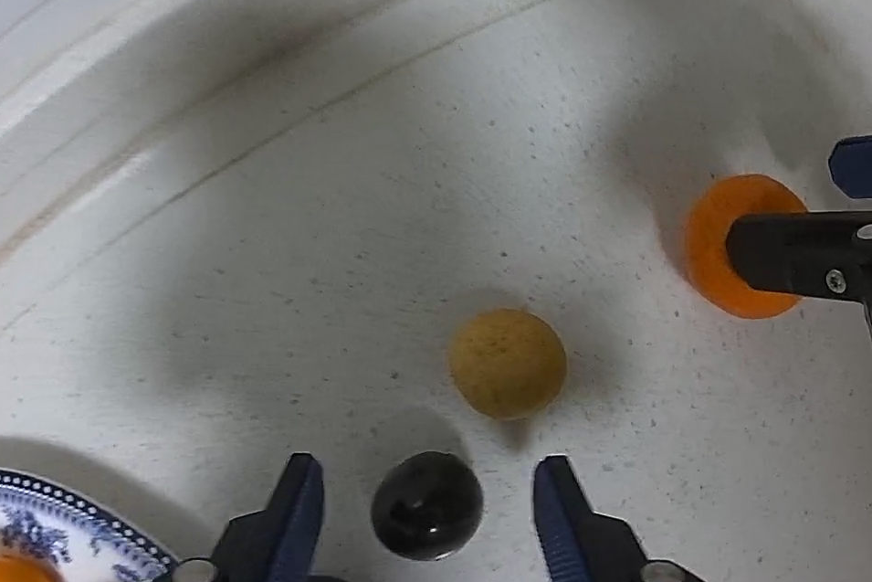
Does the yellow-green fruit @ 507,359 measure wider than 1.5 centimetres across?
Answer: Yes.
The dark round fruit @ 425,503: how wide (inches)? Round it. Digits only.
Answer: 1
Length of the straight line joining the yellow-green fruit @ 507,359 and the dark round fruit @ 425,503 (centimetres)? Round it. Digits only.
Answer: 4
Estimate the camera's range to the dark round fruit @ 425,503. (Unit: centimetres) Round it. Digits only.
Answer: 12
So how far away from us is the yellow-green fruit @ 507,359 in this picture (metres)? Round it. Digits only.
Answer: 0.13
